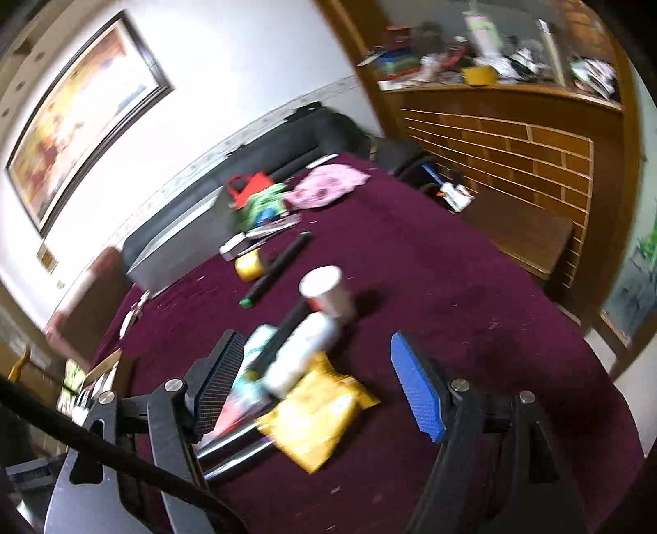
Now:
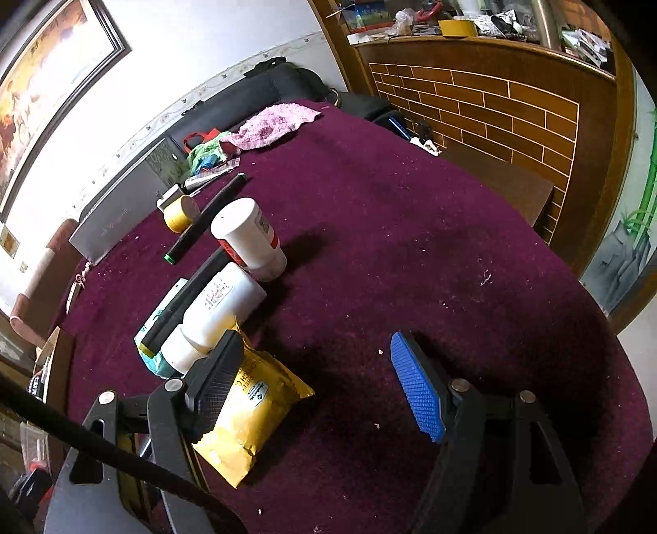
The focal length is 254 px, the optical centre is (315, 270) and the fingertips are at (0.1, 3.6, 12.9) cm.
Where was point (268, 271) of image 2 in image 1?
[344, 319]
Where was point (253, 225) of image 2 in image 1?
[336, 287]
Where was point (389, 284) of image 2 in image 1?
[430, 329]
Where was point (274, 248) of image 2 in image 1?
[349, 302]
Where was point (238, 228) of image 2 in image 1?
[328, 290]
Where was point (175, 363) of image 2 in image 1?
[272, 387]
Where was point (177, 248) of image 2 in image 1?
[253, 294]
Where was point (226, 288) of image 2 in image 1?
[314, 331]
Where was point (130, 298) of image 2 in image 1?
[200, 332]
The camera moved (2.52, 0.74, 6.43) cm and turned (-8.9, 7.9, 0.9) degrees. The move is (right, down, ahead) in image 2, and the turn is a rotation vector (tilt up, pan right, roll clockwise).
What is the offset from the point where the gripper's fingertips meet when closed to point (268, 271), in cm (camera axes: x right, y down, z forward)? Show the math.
Match in image 1: (344, 319)
Lens distortion: small
Corrected for the turn = (344, 319) rotated by (8.9, -7.9, -0.9) degrees = (309, 279)
Parallax in x = 309 - 268 = 41 px
Pixels from centre = 309 - 315 = -6 px
Depth = (focal length * move right - pixels from centre * move ahead) / parallax = (254 * 2.52 - (-6) * 6.43) / 41 = (640.08 - (-38.58)) / 41 = 678.66 / 41 = 16.6 cm
Right of the camera = (x - centre x) * depth / focal length = (268 - 315) * 16.6 / 254 = -3.1 cm
Down from the camera = (y - centre y) * depth / focal length = (271 - 270) * 16.6 / 254 = 0.1 cm
From the fingertips = (right, down, depth) - fingertips = (-3.1, 0.1, 16.6) - (0.1, 3.6, 12.9) = (-3.2, -3.5, 3.7) cm
Would the fingertips close on that exact spot? no
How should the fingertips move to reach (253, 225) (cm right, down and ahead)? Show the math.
Match in image 1: (336, 287)
Lens distortion: small
Corrected for the turn = (336, 287) rotated by (8.9, -7.9, -0.9) degrees = (301, 247)
Parallax in x = 301 - 253 = 48 px
Pixels from centre = 301 - 315 = -14 px
Depth = (focal length * move right - pixels from centre * move ahead) / parallax = (254 * 2.52 - (-14) * 6.43) / 48 = (640.08 - (-90.02)) / 48 = 730.1 / 48 = 15.2 cm
Right of the camera ~ -3.9 cm
Down from the camera ~ -2.8 cm
From the fingertips = (right, down, depth) - fingertips = (-3.9, -2.8, 15.2) - (0.1, 3.6, 12.9) = (-4.0, -6.4, 2.3) cm
Would the fingertips close on that exact spot? no
